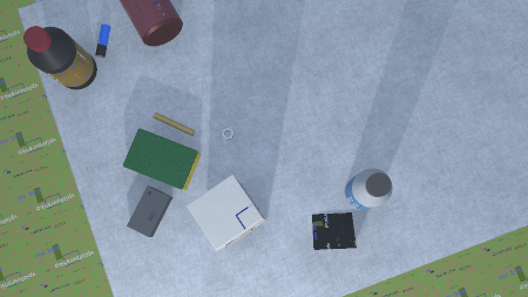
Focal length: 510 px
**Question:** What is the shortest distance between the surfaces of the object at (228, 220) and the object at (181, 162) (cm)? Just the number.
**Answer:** 4.3

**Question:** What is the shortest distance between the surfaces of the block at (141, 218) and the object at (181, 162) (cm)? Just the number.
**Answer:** 1.2

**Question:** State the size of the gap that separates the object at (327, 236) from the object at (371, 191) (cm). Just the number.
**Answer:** 0.8

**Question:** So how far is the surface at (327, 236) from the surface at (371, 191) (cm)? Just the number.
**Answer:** 14.0

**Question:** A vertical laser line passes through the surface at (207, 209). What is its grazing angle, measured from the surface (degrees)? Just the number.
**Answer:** 90

